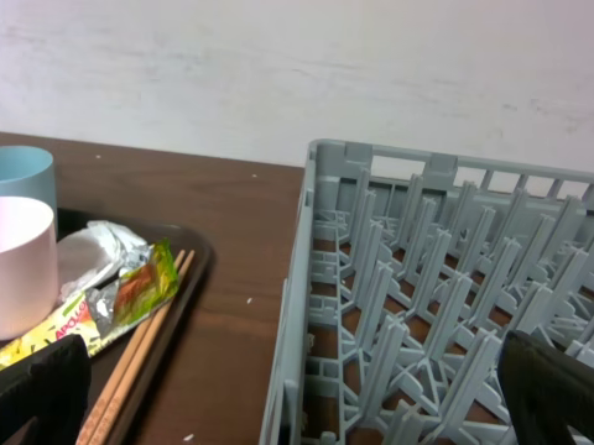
### How long would a straight line from the spot at pixel (396, 22) to the spot at pixel (389, 335) be in cm?
approx. 44.1 cm

### Compute the depth of the spot at pixel (389, 335) in camera coordinates. (Unit: cm)
approx. 22.3 cm

### which is nearer, the spot at pixel (269, 40) or the spot at pixel (156, 223)
the spot at pixel (156, 223)

### distance from camera to the spot at pixel (396, 22) in cm?
approx. 51.5 cm

### Who's farther from the camera here, the spot at pixel (135, 95) or the spot at pixel (473, 220)?
the spot at pixel (135, 95)

